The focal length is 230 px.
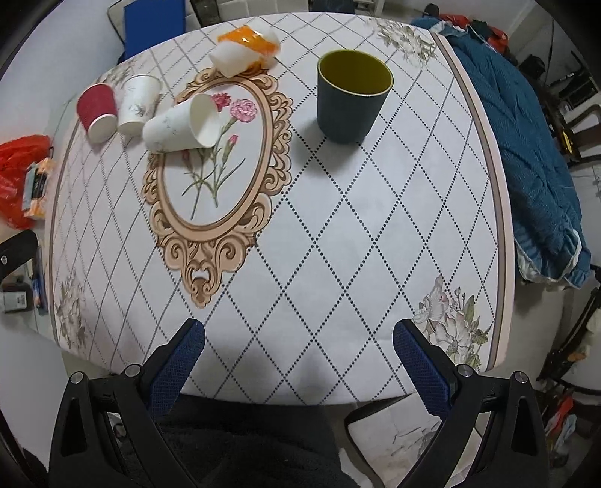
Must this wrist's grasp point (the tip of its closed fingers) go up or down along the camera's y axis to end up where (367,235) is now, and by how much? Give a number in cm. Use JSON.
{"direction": "up", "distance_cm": 5.9}

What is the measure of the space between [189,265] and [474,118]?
0.500 meters

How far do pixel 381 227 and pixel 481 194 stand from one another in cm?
18.2

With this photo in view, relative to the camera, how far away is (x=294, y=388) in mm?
253

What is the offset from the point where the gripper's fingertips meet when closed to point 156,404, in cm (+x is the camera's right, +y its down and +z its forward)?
(-5.2, 1.7, -7.0)

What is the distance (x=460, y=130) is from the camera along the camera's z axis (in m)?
0.258

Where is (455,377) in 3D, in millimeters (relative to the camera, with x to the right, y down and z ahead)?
(57, 44, 61)

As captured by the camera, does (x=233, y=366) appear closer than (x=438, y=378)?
No

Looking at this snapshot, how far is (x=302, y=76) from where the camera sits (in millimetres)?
270

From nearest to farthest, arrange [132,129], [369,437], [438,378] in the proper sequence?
[438,378] → [132,129] → [369,437]

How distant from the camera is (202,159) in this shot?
0.887ft

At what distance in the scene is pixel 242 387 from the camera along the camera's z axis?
25.5 cm

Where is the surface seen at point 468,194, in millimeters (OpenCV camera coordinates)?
(242, -86, 254)

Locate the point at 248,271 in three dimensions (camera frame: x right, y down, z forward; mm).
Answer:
(-56, 19, 262)

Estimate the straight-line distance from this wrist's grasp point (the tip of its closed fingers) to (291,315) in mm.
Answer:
133

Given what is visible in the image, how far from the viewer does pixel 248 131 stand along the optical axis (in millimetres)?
269

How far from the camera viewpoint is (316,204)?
0.262 m

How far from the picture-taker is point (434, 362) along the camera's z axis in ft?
0.236

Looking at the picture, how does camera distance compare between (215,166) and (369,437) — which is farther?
(369,437)

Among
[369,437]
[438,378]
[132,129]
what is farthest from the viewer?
[369,437]

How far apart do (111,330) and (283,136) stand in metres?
0.390

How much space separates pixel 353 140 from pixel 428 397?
10.45 inches

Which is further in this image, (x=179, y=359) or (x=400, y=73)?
(x=400, y=73)

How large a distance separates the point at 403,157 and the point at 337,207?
117mm

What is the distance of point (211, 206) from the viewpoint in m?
0.267

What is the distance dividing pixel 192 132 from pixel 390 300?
11.74 inches

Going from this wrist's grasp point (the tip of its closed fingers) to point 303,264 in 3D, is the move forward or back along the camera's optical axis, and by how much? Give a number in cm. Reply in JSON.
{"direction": "forward", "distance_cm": 13.1}
